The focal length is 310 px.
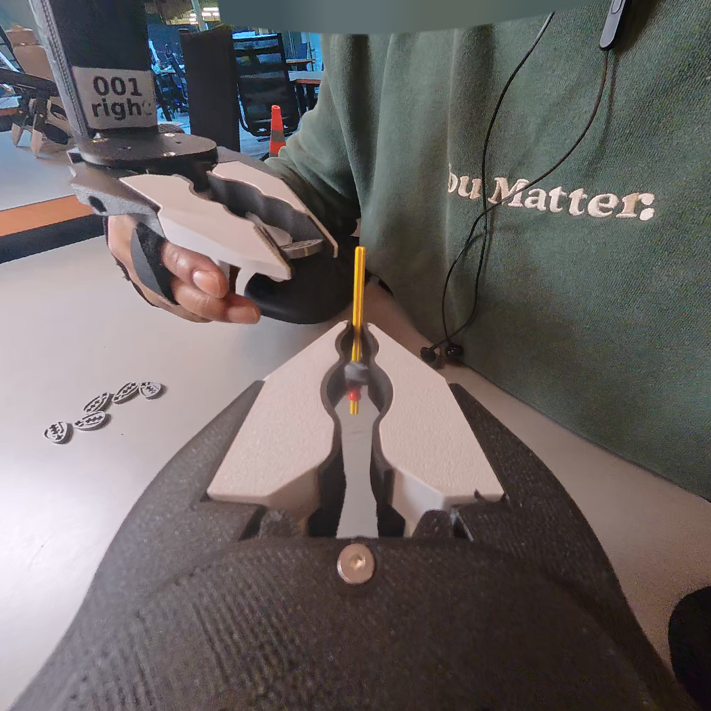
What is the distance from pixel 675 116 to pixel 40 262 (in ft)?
2.314

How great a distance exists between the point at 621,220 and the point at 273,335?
0.903 feet

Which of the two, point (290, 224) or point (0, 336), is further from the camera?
point (0, 336)

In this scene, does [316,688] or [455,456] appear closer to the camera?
[316,688]

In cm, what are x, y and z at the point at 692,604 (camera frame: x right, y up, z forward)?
(15.9, -11.7, 14.3)

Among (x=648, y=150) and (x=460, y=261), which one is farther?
(x=460, y=261)

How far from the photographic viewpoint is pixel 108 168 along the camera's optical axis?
15.9 cm

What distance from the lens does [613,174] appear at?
0.148 m

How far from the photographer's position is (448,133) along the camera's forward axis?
0.198 meters

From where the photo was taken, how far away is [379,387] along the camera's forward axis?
0.102 meters

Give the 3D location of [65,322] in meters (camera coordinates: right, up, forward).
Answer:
(-0.333, 0.038, 0.354)

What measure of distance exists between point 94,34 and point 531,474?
263mm

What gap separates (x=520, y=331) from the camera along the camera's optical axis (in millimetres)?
207

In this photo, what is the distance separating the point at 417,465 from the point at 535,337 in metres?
0.172

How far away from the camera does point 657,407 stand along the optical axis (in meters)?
0.169

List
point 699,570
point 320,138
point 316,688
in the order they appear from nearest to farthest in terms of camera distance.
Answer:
point 316,688 < point 699,570 < point 320,138

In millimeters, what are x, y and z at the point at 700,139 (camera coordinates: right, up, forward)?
(144, 90, 126)

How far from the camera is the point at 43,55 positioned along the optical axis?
93.8 cm

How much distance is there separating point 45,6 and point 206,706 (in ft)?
0.826

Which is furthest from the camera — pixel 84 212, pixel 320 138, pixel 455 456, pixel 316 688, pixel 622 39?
pixel 84 212

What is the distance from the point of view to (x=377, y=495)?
18.8 cm

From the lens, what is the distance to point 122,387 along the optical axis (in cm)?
27.4

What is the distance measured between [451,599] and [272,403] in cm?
6.1
